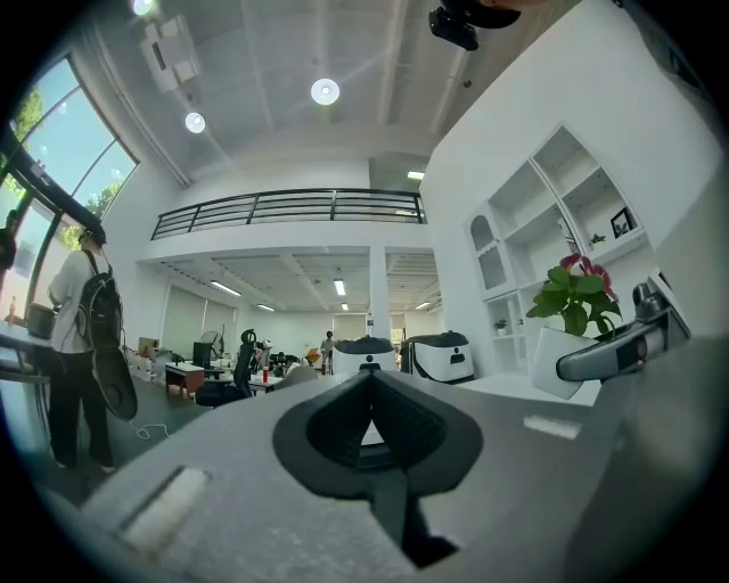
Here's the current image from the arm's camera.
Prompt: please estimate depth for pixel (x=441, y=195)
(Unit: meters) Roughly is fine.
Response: Pixel (x=441, y=195) sits about 2.0 m away.

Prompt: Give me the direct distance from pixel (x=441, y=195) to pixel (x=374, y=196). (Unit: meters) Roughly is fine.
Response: It comes to 1.3 m.

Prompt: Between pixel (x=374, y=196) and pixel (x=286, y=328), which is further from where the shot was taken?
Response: It's pixel (x=286, y=328).

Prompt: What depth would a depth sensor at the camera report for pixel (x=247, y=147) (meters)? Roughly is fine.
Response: It's roughly 2.6 m from the lens.

